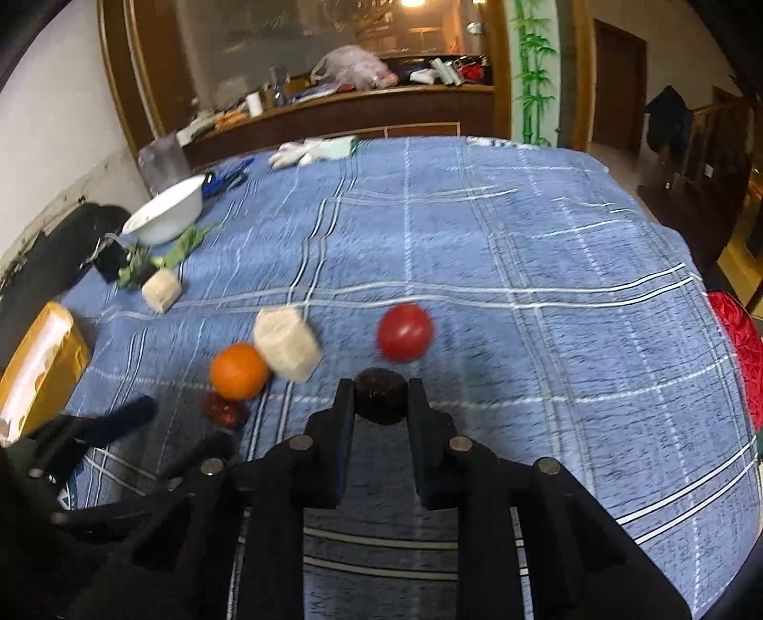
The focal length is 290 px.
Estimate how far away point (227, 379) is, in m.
0.130
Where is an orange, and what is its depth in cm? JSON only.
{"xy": [239, 373], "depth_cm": 13.2}
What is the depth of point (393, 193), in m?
0.284
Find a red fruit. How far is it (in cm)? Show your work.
Pixel: (406, 330)
Edges: (405, 304), (405, 361)
Size in pixels = 361 - 304 = 57 px
Actual size ≈ 2.9 cm
Depth = focal length · actual size / size in pixels = 290 · 2.9 / 57 = 14.8 cm
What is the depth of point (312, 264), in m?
0.219
